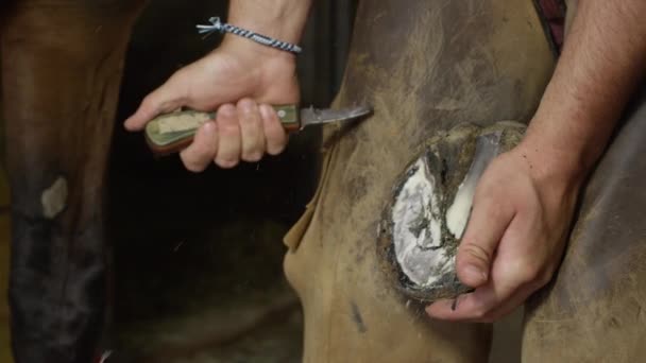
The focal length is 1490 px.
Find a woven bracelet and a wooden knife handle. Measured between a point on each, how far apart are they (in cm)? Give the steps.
Woven bracelet: at (247, 34), depth ≈ 122.9 cm
Wooden knife handle: at (189, 123), depth ≈ 117.4 cm
Difference in the image plane ≈ 8.7 cm
Depth difference = 122.9 - 117.4 = 5.5 cm
Straight-line distance = √(difference in the image plane² + depth difference²) = √(8.7² + 5.5²) = 10.3 cm
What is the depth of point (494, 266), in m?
1.08
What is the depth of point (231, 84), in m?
1.22
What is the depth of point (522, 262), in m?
1.07
